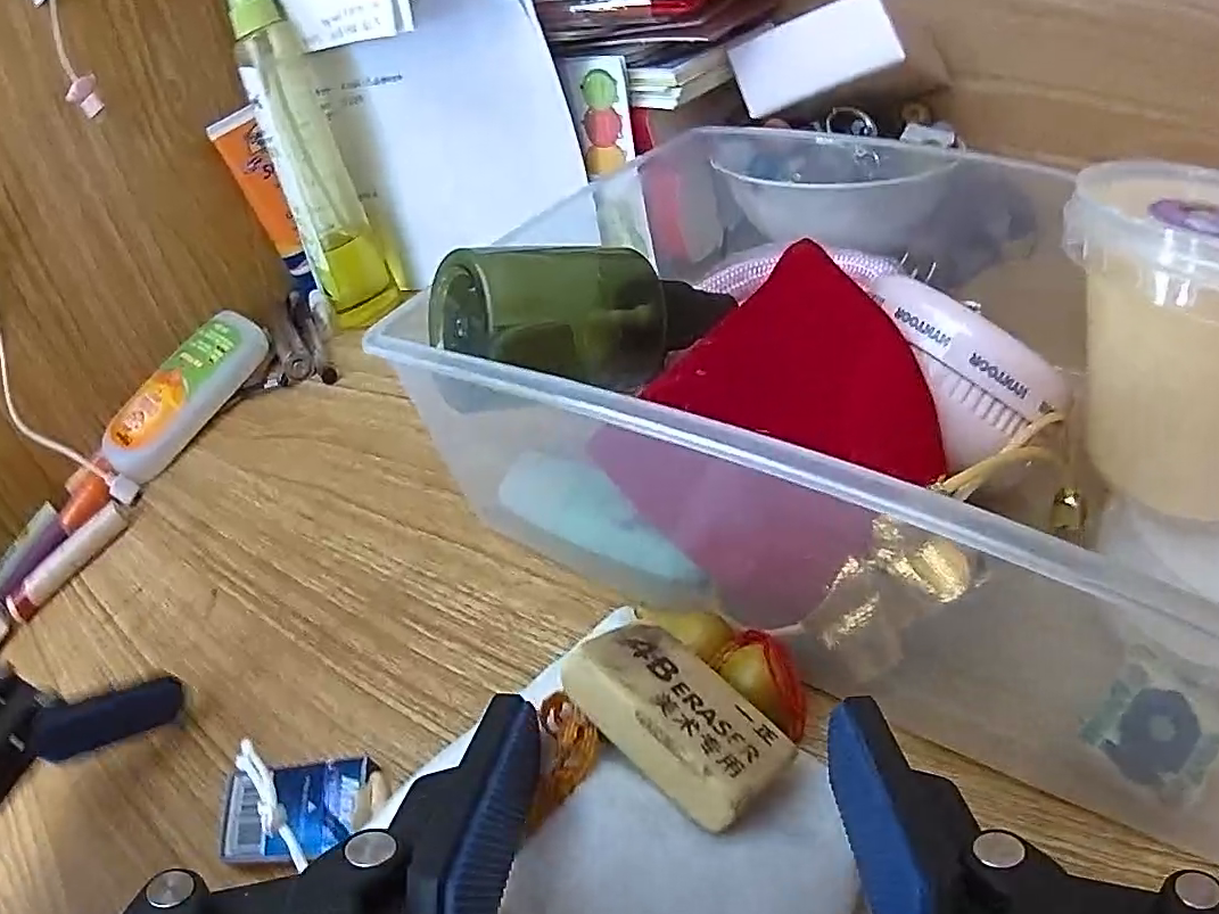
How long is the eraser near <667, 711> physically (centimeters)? 4 centimeters
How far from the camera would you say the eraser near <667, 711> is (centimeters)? 11 centimeters
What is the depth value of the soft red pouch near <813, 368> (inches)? 6 inches
